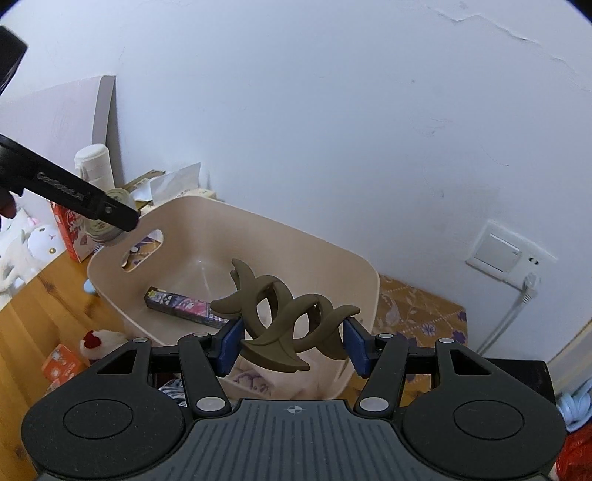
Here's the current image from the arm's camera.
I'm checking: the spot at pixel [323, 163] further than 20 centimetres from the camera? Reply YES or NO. YES.
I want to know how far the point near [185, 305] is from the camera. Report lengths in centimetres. 33.4 centimetres.
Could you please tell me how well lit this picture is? Brightly and fairly evenly lit.
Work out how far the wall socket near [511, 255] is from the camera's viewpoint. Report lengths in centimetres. 35.2 centimetres.
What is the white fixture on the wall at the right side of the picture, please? It is a wall plate with a switch and a socket that has a white plug in it.
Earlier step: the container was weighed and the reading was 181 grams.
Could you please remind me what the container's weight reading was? 181 grams.
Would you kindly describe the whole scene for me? A black gripper with olive-coloured, curved fingers reaches over a beige bin on a wooden table beside a pale wall. Various small items lie in and around the bin, and another black robotic arm comes in from the left. A white cable is plugged into the wall on the right.
